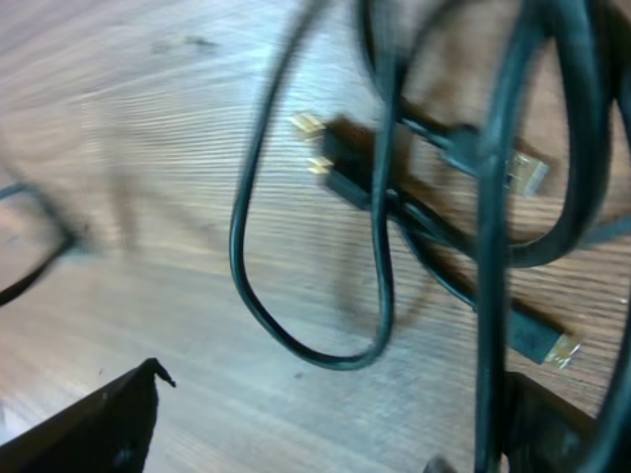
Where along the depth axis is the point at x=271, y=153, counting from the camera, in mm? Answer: 197
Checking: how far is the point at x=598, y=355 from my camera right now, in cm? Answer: 14
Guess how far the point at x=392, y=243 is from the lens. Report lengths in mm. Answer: 171
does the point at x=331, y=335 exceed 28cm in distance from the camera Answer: no
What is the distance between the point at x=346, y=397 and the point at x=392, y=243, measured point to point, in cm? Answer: 8
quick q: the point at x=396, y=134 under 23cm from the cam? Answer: yes
